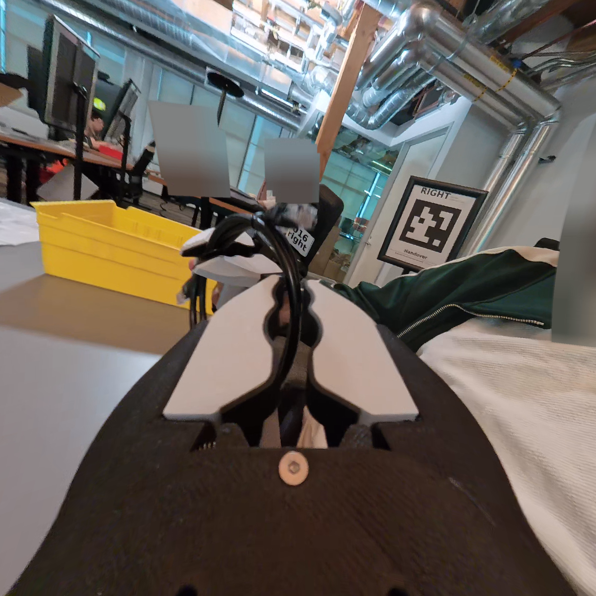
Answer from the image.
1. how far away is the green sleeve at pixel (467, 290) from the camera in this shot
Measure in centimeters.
34.4
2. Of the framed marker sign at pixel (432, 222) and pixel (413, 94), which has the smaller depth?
framed marker sign at pixel (432, 222)
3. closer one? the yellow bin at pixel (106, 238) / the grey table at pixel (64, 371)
grey table
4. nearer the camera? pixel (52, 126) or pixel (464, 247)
pixel (52, 126)
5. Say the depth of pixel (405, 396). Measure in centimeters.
6.8
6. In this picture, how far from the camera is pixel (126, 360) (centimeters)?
28.4
